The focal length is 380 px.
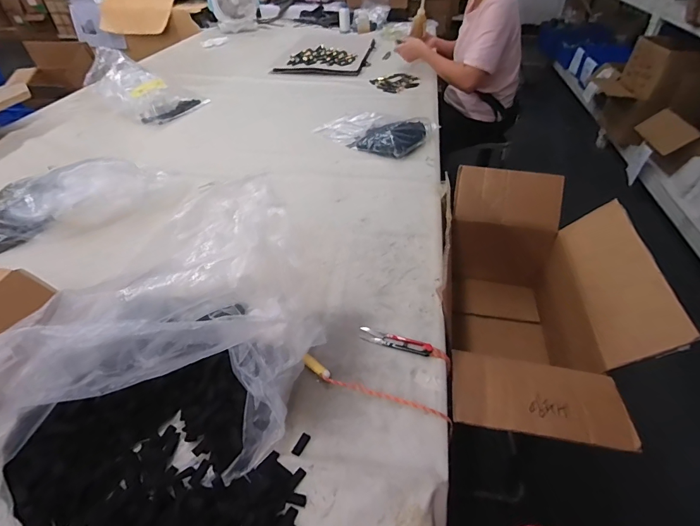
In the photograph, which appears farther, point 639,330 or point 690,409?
point 690,409

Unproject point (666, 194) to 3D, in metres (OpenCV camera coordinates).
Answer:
(1.757, -0.379, 2.043)

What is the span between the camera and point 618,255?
2.181ft

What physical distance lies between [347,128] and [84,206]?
69.7cm

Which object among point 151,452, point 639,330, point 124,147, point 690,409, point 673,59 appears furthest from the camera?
point 673,59

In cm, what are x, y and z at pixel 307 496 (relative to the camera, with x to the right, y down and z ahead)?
(-4.4, 24.0, 39.2)

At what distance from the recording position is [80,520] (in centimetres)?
36.7

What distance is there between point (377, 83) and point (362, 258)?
1017 mm

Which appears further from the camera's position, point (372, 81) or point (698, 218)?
point (698, 218)

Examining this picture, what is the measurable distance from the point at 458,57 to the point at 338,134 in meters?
0.893

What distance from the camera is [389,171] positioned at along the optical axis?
874mm

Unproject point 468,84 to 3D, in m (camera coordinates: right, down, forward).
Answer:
(0.439, -0.659, 1.377)

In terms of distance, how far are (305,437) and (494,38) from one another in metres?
1.465

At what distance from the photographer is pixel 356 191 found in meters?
0.819

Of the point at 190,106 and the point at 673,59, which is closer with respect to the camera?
the point at 190,106

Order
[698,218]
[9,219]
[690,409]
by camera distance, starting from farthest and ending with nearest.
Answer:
[698,218], [690,409], [9,219]

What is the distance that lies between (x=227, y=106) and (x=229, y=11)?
1117 mm

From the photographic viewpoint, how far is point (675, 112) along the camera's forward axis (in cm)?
209.9

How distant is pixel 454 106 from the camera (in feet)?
5.316

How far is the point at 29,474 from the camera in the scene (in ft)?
1.241

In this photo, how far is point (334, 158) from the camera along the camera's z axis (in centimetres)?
95.4

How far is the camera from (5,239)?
706mm

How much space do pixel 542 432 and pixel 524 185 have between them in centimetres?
56.1
